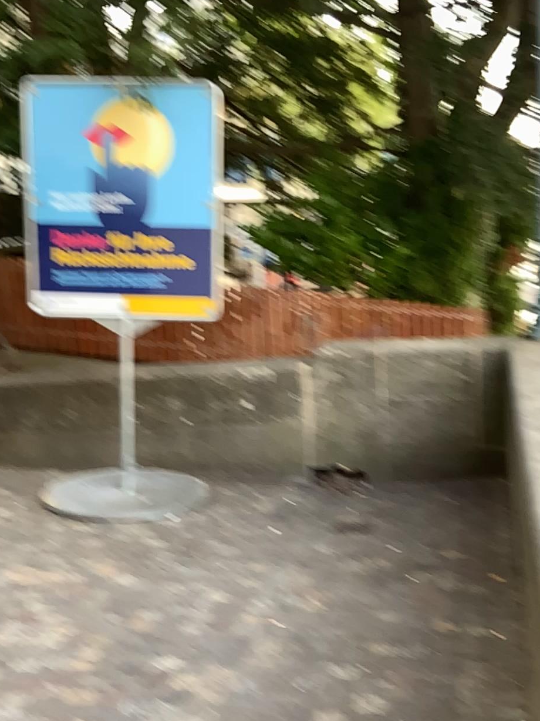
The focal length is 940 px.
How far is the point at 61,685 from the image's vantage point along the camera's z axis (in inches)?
123

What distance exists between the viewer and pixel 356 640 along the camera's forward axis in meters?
3.34

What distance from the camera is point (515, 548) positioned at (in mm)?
4285

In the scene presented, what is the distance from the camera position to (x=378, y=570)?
410 cm

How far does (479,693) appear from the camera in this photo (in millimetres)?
2858

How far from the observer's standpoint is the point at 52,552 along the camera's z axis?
4572 mm

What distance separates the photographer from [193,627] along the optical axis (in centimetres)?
356
